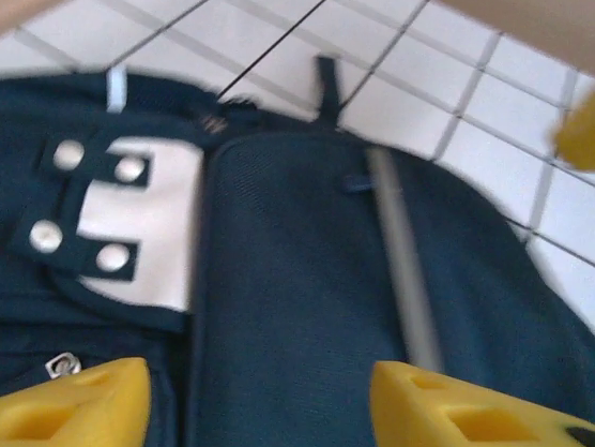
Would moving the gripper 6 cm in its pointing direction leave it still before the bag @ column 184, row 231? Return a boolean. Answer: true
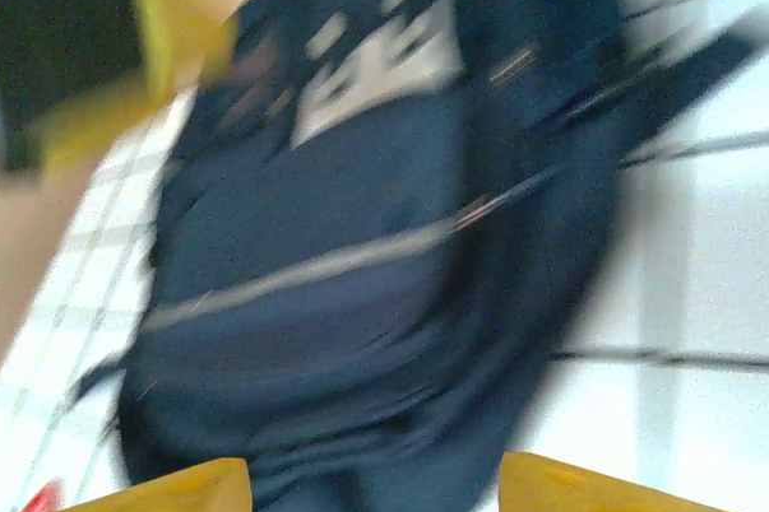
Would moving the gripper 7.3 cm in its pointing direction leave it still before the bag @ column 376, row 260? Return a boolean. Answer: true
